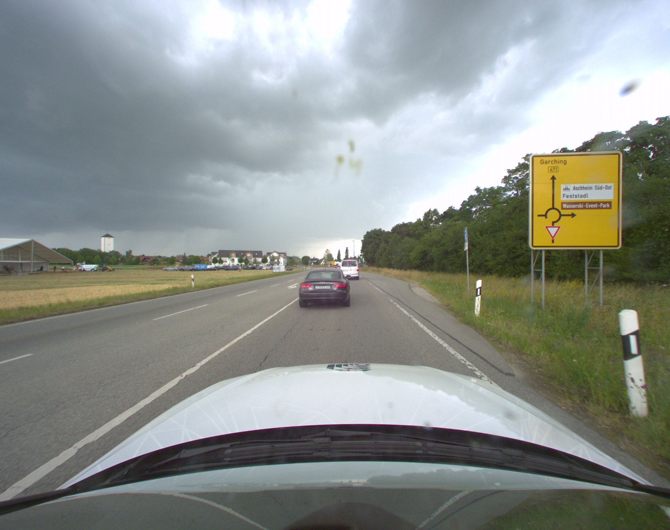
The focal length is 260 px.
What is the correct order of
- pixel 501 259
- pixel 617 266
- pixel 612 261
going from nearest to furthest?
pixel 617 266
pixel 612 261
pixel 501 259

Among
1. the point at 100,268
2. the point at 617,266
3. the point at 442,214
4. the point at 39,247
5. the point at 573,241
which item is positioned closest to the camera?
the point at 573,241

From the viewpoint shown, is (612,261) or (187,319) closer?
(187,319)

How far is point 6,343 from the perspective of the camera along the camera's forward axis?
5.93 meters

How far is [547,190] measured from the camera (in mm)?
7905

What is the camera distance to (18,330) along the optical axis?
23.7ft

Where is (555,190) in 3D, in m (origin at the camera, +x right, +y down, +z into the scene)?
(6.80, -2.26, 7.86)

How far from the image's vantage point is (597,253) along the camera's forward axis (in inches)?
470

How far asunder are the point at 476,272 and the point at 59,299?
94.3 feet

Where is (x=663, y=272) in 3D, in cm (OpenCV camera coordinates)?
(1340, 32, 1026)

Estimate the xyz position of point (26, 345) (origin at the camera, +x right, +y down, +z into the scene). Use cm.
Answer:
(-633, 164, 573)

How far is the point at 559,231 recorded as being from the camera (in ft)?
25.8

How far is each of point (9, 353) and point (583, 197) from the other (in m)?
14.5

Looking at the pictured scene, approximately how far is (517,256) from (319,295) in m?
17.9

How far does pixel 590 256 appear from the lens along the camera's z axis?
556 inches

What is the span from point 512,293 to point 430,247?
76.4ft

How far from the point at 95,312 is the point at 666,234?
73.3 ft

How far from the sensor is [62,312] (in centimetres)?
967

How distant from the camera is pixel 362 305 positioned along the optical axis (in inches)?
389

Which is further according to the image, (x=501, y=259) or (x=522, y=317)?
(x=501, y=259)

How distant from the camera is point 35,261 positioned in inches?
2768

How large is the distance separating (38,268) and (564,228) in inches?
3759

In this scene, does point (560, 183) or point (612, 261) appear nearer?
point (560, 183)
